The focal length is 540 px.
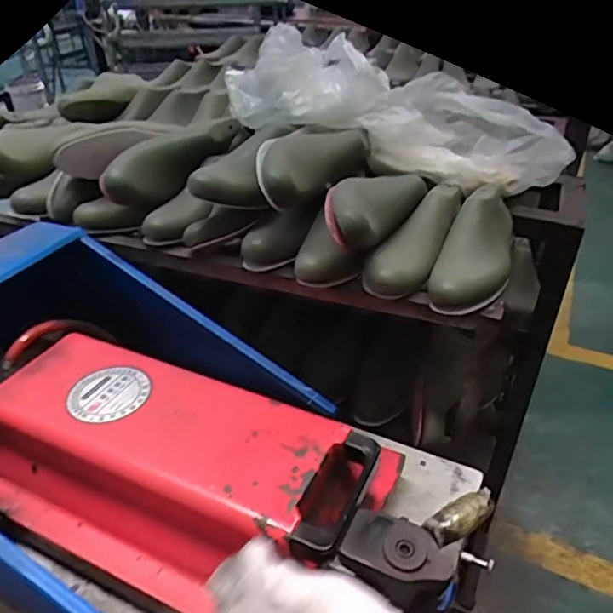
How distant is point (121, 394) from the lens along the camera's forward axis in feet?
2.16

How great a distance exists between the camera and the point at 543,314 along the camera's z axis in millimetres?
1012

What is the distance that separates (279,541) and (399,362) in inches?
18.61

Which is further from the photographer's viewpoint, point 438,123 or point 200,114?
point 200,114

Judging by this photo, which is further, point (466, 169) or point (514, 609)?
point (514, 609)

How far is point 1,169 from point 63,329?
312 millimetres

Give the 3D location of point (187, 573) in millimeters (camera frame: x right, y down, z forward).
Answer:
(-123, 275, 562)

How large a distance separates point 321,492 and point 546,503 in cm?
143.4

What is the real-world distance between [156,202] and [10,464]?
41.4cm

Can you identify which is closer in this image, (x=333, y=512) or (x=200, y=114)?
(x=333, y=512)

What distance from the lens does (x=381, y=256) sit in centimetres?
74.6

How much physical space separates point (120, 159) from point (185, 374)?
13.99 inches

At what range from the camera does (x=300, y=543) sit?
503mm

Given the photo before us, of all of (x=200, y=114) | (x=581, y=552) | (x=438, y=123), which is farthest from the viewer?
(x=581, y=552)

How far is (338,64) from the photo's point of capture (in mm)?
841

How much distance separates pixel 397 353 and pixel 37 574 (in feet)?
1.95

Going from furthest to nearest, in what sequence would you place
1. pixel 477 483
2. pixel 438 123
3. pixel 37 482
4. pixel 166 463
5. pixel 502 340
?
pixel 502 340 > pixel 438 123 > pixel 477 483 > pixel 37 482 > pixel 166 463

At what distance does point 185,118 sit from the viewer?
118.7cm

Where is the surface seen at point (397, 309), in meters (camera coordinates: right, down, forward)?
(0.121, 0.004, 0.727)

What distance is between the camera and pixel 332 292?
29.31 inches

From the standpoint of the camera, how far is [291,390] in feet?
2.64

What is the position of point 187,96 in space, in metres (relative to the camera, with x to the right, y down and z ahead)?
(-0.257, -0.454, 1.179)

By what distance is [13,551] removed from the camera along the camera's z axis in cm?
52.2
